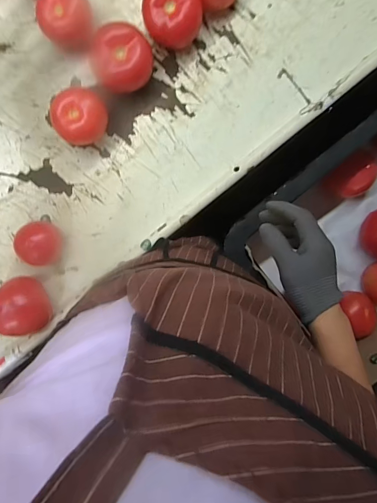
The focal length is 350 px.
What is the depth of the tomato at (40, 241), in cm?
49.9
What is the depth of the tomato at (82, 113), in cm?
46.7
